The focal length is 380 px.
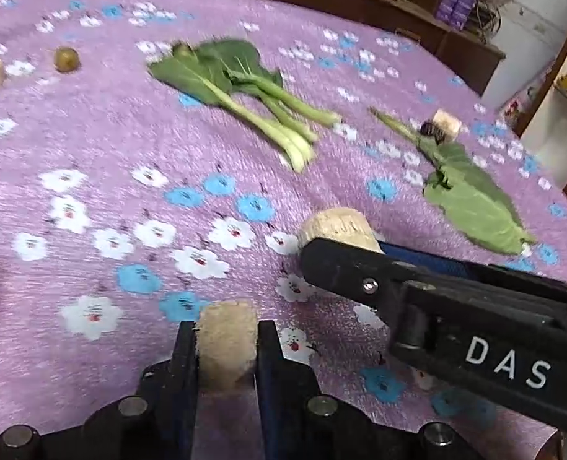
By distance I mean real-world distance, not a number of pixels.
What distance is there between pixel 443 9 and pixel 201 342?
160.1 centimetres

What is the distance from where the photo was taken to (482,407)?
0.18m

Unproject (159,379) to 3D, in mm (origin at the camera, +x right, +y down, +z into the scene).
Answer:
(-30, 38, 87)

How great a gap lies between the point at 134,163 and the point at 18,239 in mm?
88

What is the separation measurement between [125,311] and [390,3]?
1.45 m

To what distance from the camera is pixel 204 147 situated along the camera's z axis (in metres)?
0.25

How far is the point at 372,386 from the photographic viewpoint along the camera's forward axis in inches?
6.60

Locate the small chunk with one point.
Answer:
(227, 342)

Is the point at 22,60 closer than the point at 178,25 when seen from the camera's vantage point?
Yes

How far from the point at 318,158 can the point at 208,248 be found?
12.2 cm

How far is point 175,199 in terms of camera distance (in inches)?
8.27

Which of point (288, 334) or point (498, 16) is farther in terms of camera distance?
point (498, 16)

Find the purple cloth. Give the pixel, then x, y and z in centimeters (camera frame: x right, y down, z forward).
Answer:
(118, 161), at (-10.2, -4.3, 21.8)

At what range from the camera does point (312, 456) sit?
0.226ft

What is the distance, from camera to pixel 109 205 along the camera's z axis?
193 millimetres

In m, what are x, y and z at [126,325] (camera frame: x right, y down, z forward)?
(-0.068, 0.042, 0.153)

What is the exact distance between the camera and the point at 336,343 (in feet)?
0.59

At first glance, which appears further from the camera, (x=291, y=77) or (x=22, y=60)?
(x=291, y=77)

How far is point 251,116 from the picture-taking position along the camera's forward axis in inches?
10.59
